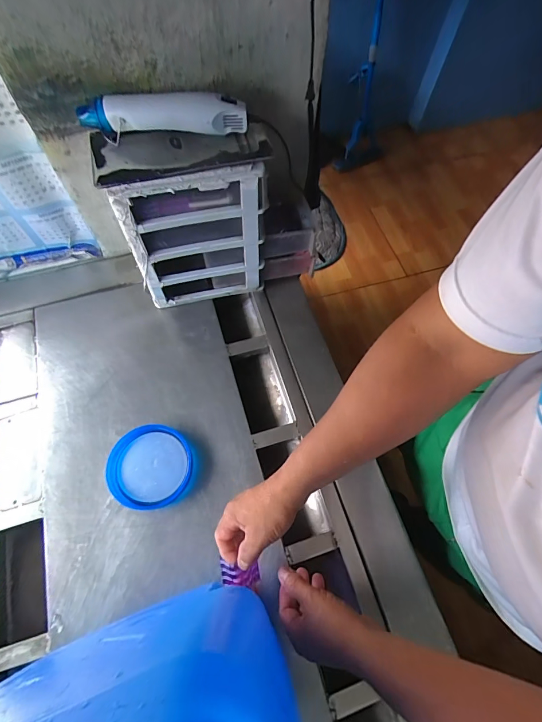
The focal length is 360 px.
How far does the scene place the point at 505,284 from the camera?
233mm

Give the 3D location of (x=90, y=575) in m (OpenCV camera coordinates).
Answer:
(-0.251, 0.299, 0.496)

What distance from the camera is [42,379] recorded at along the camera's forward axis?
0.606 metres

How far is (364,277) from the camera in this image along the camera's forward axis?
1.415 metres

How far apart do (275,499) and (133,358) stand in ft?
1.241

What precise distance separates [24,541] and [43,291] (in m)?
0.436

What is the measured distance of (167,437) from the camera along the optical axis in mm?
565

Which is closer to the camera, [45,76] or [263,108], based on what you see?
[45,76]

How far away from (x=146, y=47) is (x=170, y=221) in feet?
0.689

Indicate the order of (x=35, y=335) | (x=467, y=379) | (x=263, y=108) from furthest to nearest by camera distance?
(x=35, y=335)
(x=263, y=108)
(x=467, y=379)

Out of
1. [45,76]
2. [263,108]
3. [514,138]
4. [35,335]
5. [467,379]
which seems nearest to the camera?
[467,379]

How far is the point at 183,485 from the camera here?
54.1 cm

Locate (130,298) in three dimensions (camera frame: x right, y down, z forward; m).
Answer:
(-0.271, -0.121, 0.686)

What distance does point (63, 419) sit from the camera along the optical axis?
0.580m

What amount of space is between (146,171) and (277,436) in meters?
0.426

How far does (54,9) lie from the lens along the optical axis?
39.9cm

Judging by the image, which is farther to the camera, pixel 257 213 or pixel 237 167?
pixel 257 213

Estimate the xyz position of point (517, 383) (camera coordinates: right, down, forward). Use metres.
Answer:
(0.224, 0.021, 0.323)

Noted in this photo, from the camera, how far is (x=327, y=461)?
1.207 feet

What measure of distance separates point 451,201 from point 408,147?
0.331 metres

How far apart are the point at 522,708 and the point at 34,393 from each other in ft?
2.284

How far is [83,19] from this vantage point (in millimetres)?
413
